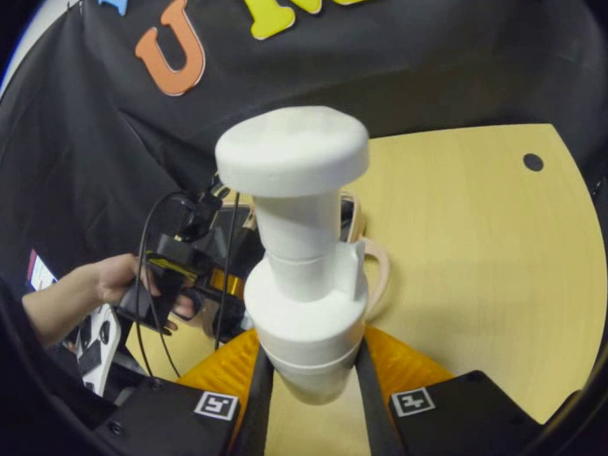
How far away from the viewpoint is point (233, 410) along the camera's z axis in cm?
7.0

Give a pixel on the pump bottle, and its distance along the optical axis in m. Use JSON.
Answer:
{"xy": [301, 247], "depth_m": 0.071}

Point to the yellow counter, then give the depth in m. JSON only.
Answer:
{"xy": [494, 274], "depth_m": 0.380}

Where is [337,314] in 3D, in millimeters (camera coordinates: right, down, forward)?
(11, 31, 87)

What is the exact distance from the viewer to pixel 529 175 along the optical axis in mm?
424

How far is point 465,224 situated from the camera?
45.7cm

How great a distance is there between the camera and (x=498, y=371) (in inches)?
11.50

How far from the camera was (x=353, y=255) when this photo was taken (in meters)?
0.09

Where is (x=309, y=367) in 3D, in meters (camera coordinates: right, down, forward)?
(0.002, 0.062, 0.100)

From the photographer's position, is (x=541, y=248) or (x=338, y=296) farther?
(x=541, y=248)

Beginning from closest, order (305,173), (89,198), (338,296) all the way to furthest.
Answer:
(305,173) → (338,296) → (89,198)

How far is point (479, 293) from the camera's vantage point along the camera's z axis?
1.244ft

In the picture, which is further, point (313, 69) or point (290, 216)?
point (313, 69)

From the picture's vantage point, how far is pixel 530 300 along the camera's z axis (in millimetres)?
322

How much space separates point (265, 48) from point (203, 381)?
2.341 ft

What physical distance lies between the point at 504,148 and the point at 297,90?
1.699 feet

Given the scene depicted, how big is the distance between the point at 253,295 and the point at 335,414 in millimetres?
414

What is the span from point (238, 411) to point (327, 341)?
0.04 m

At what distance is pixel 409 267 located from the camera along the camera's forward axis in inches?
18.44
